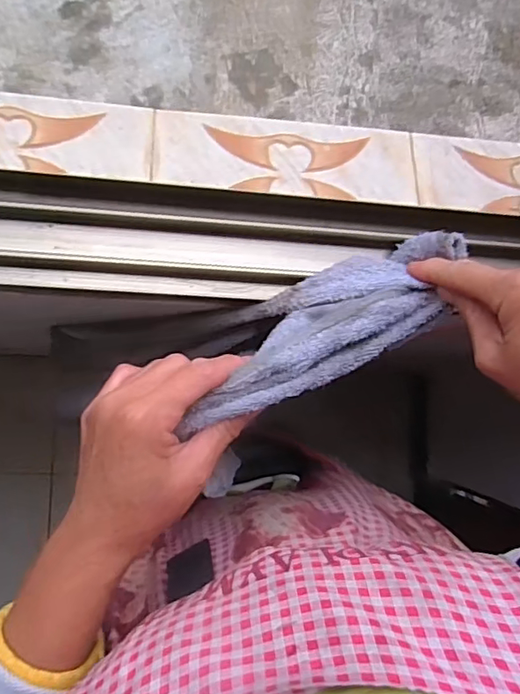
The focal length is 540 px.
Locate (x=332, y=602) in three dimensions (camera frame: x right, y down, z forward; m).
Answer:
(0.031, 0.111, 0.236)

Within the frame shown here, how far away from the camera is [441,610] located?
9.04 inches

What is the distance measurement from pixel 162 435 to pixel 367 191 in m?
0.244

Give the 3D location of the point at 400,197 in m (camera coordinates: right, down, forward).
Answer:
(0.107, -0.114, 0.415)

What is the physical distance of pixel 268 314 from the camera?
1.136 ft

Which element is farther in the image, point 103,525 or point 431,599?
point 103,525

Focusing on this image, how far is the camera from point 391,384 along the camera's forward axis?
53.86 inches

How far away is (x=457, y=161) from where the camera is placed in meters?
0.428

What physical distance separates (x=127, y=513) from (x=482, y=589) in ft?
0.571

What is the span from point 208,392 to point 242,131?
216 mm

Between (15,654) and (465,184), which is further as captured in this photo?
(465,184)

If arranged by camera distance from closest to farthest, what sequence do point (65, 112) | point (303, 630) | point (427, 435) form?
point (303, 630) < point (65, 112) < point (427, 435)

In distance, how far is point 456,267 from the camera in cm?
31.3

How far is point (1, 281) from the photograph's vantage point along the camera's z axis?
1.098 feet

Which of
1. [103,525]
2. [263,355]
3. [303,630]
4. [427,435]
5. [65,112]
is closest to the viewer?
[303,630]

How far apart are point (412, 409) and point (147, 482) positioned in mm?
1175

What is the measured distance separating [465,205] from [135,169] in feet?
0.817

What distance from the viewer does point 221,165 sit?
1.300 ft

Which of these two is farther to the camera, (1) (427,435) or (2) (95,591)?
(1) (427,435)

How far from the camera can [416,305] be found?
33.9 centimetres

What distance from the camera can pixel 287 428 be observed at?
1387mm

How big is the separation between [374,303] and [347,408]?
1.093 meters

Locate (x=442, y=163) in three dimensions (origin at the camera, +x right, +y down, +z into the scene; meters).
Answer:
(0.143, -0.143, 0.425)
